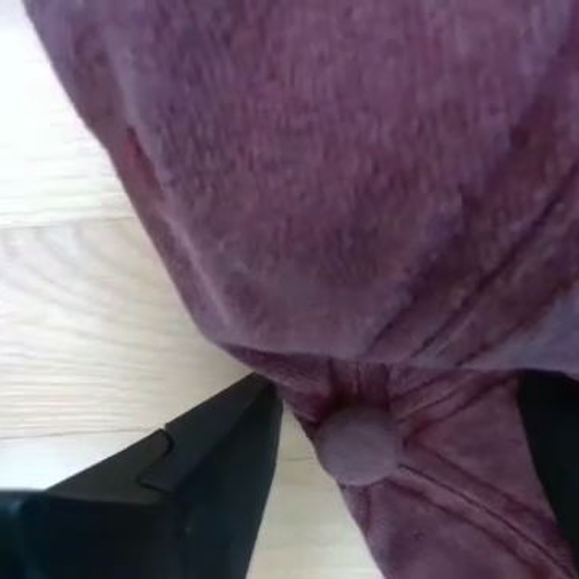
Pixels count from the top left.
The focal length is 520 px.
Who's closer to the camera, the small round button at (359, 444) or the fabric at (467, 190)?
Out of the small round button at (359, 444) and the fabric at (467, 190), closest to the camera is the fabric.

